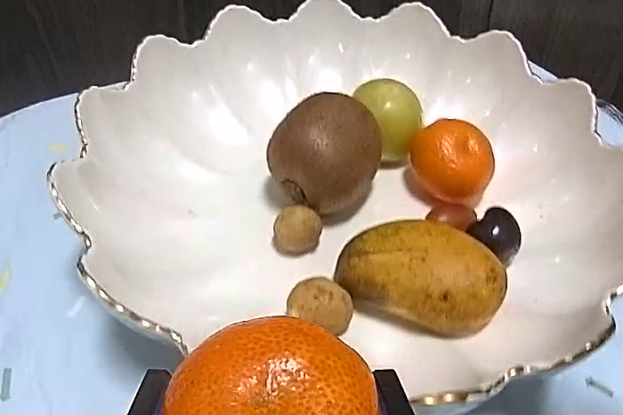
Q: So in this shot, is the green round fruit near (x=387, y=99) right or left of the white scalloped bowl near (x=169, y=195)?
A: right
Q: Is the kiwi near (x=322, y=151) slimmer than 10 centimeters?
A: yes
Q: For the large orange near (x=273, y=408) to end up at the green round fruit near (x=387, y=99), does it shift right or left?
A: right
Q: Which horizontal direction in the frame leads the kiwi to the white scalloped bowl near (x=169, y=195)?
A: left
